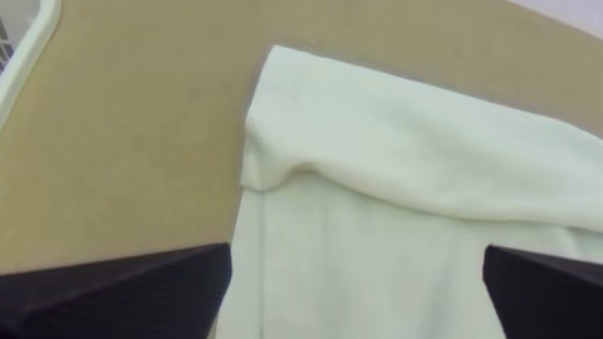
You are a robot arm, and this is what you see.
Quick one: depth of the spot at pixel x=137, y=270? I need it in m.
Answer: 0.073 meters
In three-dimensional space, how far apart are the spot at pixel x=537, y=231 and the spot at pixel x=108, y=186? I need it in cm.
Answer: 30.1 centimeters
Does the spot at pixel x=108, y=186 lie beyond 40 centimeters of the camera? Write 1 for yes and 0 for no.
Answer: 0
